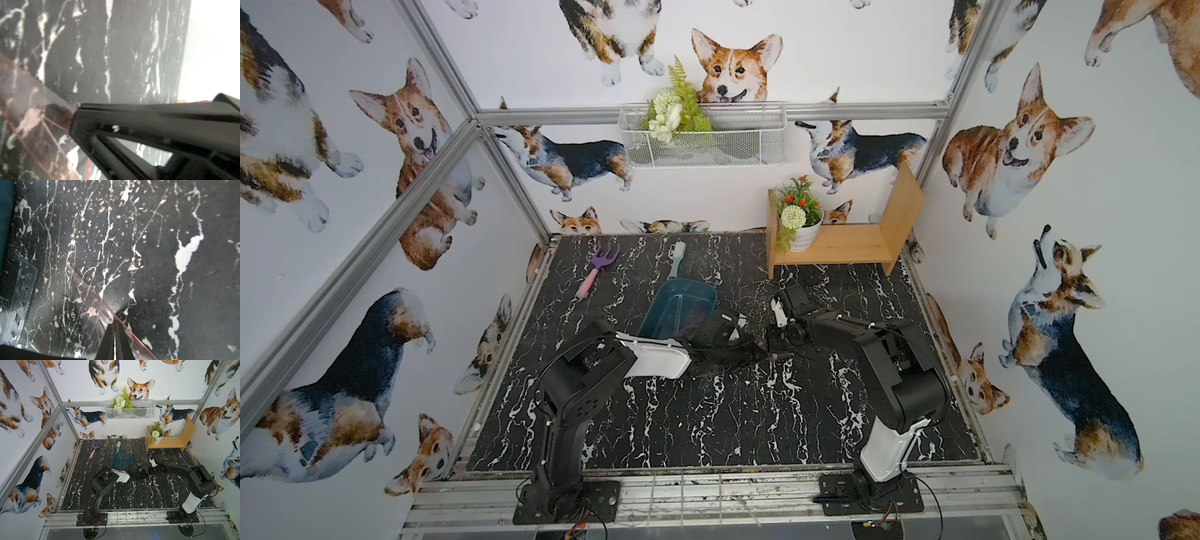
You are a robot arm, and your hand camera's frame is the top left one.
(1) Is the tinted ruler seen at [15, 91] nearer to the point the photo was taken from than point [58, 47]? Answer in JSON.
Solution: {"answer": true}
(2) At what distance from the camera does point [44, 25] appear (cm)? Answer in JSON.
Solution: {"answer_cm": 8.2}
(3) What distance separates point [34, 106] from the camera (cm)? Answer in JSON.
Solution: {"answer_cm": 8.0}
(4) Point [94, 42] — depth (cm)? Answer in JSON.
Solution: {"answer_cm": 12.3}
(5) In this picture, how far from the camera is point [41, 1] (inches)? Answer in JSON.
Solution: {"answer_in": 3.1}
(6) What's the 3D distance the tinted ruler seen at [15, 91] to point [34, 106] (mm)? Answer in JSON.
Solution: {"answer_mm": 13}
